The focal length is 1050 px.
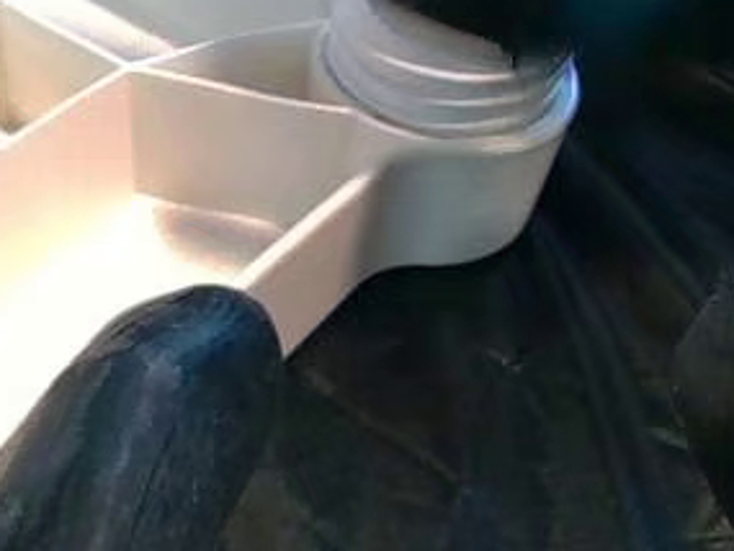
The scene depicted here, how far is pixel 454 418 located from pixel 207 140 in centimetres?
7.2

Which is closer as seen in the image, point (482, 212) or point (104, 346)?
point (104, 346)

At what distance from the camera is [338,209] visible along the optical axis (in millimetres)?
189

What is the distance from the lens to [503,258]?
0.756 feet

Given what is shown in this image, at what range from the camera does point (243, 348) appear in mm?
90

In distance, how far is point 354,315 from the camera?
212 mm

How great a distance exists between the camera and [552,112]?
21.0 cm

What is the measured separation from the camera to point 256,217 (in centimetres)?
21.4

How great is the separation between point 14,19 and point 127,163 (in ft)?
0.13

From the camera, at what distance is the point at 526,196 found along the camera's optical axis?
0.22 m

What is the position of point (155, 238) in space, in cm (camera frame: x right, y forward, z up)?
(-4.2, 20.7, 0.7)

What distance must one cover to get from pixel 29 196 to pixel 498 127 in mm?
88

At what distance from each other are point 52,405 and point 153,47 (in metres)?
0.18

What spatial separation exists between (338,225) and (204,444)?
114mm

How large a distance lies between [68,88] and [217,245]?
44 millimetres

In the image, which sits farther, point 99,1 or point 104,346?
point 99,1

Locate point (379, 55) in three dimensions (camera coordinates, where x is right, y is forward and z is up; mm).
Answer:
(2, 195, 41)

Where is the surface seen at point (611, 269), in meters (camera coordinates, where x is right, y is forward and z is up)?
(0.054, 0.234, 0.002)

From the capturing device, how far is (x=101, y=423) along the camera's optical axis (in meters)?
0.07

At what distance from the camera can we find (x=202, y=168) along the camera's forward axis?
8.22 inches
